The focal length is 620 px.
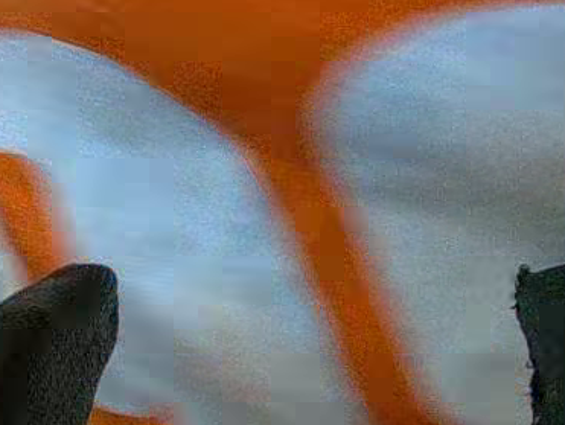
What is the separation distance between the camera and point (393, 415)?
15.1 centimetres

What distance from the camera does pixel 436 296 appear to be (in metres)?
0.13

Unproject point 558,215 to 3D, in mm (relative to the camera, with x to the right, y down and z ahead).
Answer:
(47, 1, 105)

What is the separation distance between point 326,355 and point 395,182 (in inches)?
2.15

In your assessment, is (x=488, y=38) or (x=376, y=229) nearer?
(x=488, y=38)

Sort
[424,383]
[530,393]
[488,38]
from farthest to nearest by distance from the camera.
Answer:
[424,383] > [530,393] > [488,38]

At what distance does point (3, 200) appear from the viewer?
175 mm

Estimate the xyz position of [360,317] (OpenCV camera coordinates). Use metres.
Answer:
(0.017, 0.024, 0.138)

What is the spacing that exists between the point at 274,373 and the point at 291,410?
0.046 ft

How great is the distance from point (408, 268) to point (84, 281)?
6.4 centimetres

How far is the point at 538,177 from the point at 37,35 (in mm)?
107

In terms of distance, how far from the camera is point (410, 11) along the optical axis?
9.5cm

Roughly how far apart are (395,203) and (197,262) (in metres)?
0.05

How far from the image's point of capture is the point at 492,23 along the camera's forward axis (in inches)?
3.58

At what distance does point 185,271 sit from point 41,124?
5.0cm

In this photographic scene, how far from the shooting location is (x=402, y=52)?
9.8 centimetres

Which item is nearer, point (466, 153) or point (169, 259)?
point (466, 153)

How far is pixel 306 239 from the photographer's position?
0.13 metres

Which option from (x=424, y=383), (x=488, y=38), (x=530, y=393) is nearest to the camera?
(x=488, y=38)

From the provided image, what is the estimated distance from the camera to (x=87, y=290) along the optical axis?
9.2 centimetres

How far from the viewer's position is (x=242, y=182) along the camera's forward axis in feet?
0.43

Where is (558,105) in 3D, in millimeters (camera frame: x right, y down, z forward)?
(41, -16, 93)
